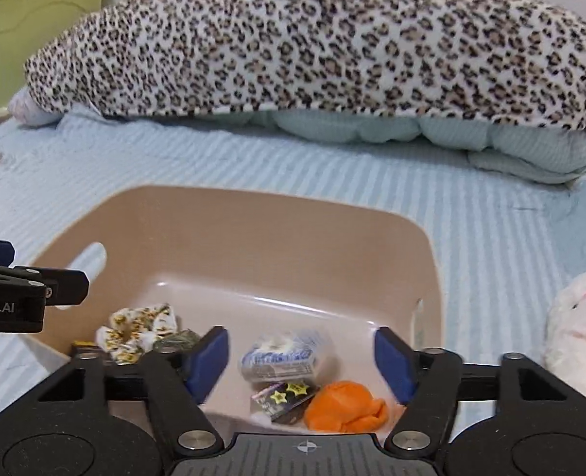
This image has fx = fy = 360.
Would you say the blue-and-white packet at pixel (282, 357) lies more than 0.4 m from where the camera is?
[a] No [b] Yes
a
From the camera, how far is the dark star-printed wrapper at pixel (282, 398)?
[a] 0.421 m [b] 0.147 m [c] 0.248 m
c
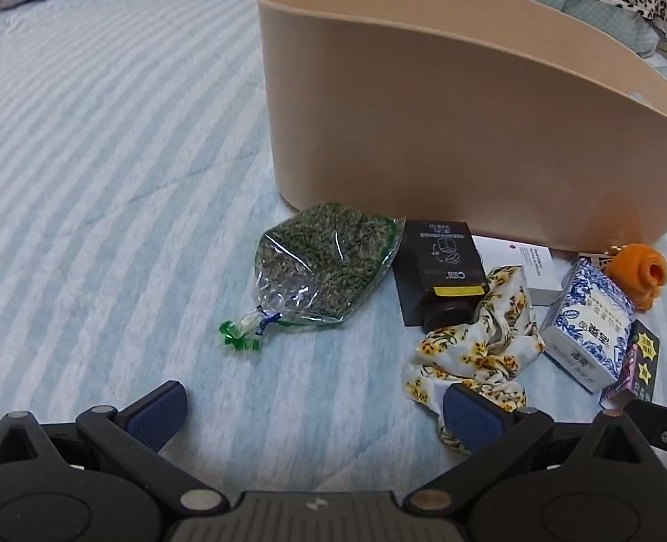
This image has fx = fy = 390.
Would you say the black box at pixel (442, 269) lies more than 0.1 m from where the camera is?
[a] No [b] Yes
b
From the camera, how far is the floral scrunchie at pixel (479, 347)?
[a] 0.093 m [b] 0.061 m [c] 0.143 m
c
